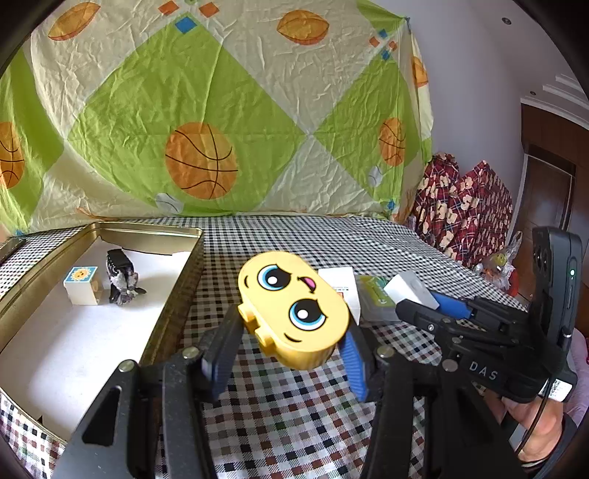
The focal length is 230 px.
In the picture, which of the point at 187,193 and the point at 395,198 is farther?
the point at 395,198

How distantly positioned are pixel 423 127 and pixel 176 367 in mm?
918

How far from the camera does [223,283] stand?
0.273 m

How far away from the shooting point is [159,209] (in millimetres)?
424

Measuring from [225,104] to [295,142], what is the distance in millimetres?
180

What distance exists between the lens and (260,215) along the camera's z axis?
532mm

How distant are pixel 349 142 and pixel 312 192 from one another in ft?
0.581

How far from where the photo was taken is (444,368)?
0.060 m

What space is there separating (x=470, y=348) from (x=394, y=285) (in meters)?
0.093

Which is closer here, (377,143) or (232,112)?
(232,112)

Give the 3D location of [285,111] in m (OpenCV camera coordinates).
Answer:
(-0.006, -0.308, 0.427)

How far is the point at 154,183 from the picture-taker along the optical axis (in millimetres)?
379

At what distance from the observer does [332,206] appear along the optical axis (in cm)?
59.6

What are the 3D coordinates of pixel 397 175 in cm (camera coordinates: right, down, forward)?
(35.5, -24.6, 63.9)

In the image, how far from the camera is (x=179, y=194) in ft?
1.359

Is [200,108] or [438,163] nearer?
[200,108]

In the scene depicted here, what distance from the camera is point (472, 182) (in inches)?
26.39

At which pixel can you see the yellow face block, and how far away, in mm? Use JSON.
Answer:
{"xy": [293, 310], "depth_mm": 99}
